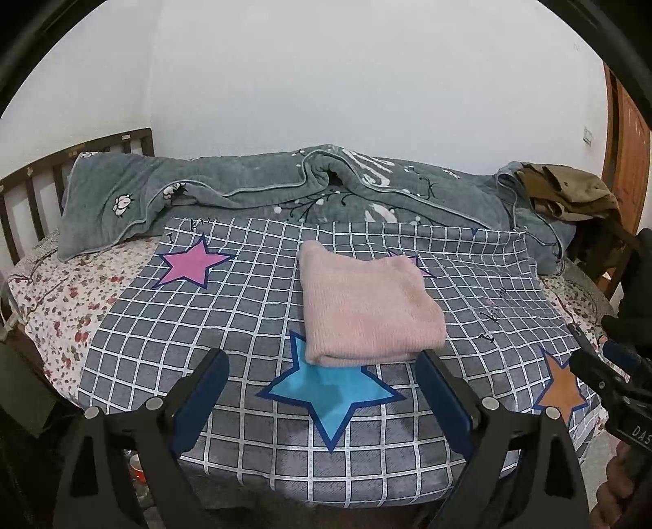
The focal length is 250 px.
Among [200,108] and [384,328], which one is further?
[200,108]

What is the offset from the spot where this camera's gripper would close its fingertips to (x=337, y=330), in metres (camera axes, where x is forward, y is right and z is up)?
(0.166, 0.018, -0.022)

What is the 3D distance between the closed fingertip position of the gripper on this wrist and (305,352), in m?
0.205

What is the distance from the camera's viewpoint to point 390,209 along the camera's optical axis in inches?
24.98

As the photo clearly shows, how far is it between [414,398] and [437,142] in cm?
97.7

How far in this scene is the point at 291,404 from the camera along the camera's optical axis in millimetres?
270

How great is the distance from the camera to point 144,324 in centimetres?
32.8

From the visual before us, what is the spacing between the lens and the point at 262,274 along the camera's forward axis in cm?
48.1

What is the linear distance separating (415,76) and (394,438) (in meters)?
1.123

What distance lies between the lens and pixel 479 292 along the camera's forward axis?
1.581 feet

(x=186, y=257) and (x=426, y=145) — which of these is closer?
(x=186, y=257)

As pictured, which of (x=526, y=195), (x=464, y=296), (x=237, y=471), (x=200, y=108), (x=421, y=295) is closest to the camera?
(x=237, y=471)

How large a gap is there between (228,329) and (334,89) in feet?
3.055

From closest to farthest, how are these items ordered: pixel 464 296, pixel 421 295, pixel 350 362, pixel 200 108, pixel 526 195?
pixel 350 362, pixel 421 295, pixel 464 296, pixel 526 195, pixel 200 108

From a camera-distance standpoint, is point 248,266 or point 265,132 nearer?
point 248,266

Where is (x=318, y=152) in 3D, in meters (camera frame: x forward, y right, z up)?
(0.607, -0.012, 0.351)

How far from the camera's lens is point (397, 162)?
802 millimetres

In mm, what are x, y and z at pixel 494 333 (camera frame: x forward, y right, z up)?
(357, 300, -87)

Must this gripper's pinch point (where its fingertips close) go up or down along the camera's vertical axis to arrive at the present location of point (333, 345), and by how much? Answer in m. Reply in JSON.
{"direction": "down", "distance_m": 0.037}

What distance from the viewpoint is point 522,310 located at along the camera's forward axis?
0.425m

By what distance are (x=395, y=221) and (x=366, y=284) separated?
0.319 metres

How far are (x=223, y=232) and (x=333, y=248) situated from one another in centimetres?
26.6

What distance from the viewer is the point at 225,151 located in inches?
36.32

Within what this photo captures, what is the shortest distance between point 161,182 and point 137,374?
22.35 inches

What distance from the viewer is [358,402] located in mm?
274

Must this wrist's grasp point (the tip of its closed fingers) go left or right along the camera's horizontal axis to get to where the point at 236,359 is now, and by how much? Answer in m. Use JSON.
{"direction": "left", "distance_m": 0.113}

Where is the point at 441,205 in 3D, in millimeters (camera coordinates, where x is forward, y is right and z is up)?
(626, 334, 220)
